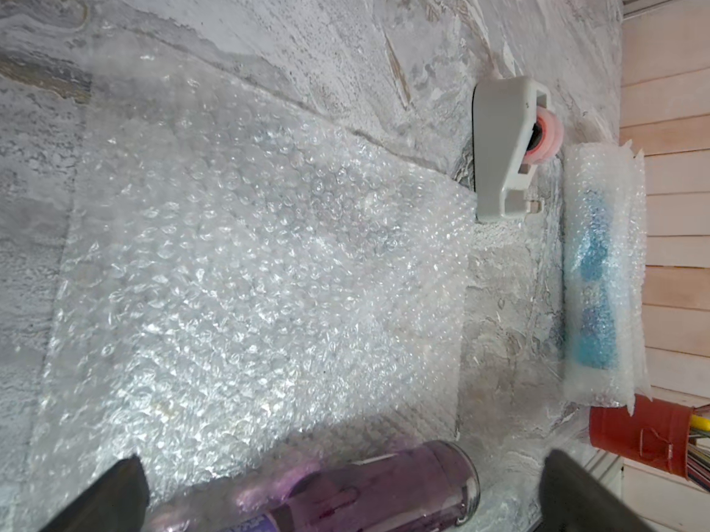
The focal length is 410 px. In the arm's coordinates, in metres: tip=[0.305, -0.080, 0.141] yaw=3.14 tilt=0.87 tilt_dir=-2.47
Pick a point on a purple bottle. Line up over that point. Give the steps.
Purple bottle: pixel (357, 513)
Going straight down, the gripper lands at: (154, 363)
Offset right in the image ≈ 0.101 m
Offset up in the image ≈ -0.093 m
Image right, in the arm's axes = (cos(yaw), sin(yaw)) = (cos(3.14), sin(3.14)) = (-1.000, 0.002)
Image up, in the arm's axes = (-sin(yaw), cos(yaw)) = (-0.002, -1.000)
Move = offset right × image right + offset up × image up = 0.101 × (-1.000, 0.002) + (-0.093) × (-0.002, -1.000) = (-0.101, 0.093) m
Goal = tip + move = (0.305, -0.080) + (-0.101, 0.093) = (0.204, 0.013) m
Length of the move = √((-0.101)² + 0.093²) = 0.137 m
Lined up before moving (within 0.02 m)? 0.137 ≥ 0.02, so no
